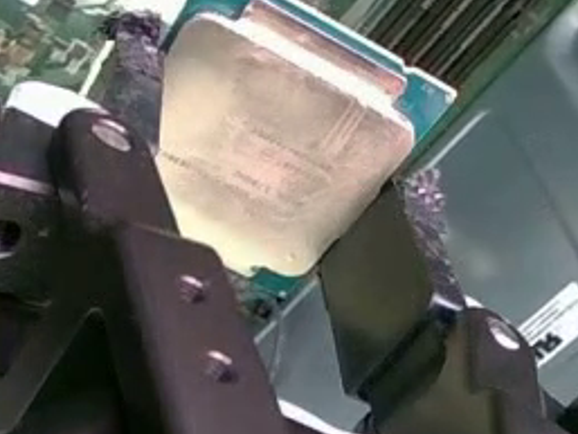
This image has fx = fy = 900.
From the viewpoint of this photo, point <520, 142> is 291 mm away.
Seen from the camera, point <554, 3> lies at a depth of 303 mm.
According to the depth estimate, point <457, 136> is 322 mm from the camera.
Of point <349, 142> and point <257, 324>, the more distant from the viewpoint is point <257, 324>.
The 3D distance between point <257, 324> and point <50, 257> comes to 269 mm.
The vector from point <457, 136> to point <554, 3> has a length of 54 mm.
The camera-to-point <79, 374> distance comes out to 85 mm.
